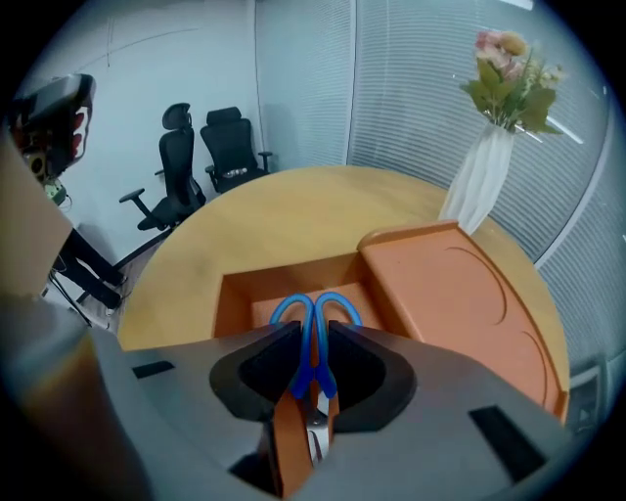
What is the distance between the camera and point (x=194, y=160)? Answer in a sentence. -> The picture puts point (x=194, y=160) at a depth of 115.1 centimeters.
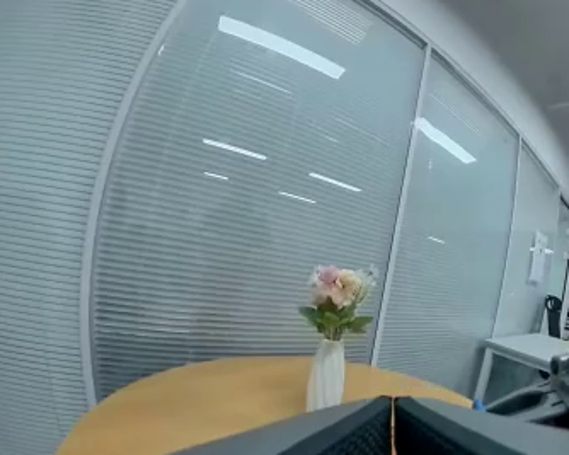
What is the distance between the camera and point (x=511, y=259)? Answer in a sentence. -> The picture puts point (x=511, y=259) at a depth of 136.0 centimeters.
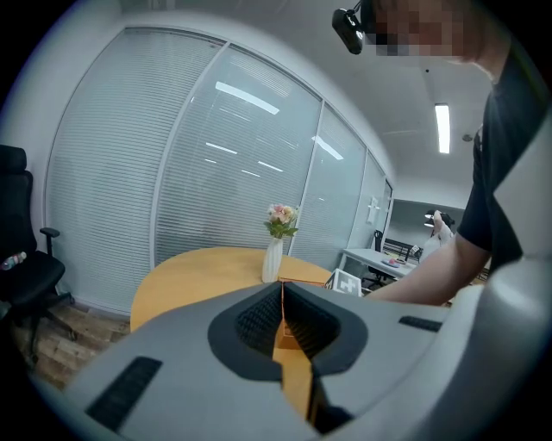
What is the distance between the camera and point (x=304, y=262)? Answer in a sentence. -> The picture puts point (x=304, y=262) at a depth of 94.1 centimeters.
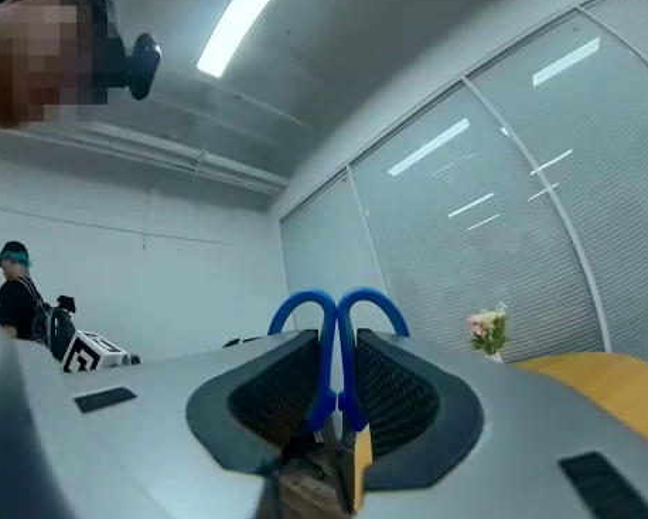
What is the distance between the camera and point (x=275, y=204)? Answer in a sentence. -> The picture puts point (x=275, y=204) at a depth of 247.1 centimeters.
